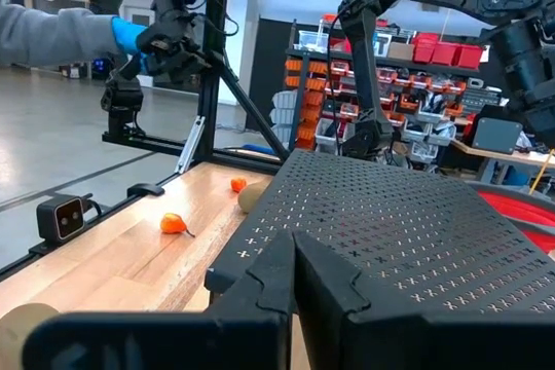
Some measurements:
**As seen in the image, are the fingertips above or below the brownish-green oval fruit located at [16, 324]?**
In the image, the fingertips are above the brownish-green oval fruit located at [16, 324].

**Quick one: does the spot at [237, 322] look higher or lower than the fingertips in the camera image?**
In the camera image, the spot at [237, 322] appears lower than the fingertips.

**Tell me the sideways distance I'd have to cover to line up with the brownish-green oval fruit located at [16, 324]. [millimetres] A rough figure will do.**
Close to 242mm left.

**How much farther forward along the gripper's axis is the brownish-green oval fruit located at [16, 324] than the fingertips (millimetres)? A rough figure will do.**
About 132mm.

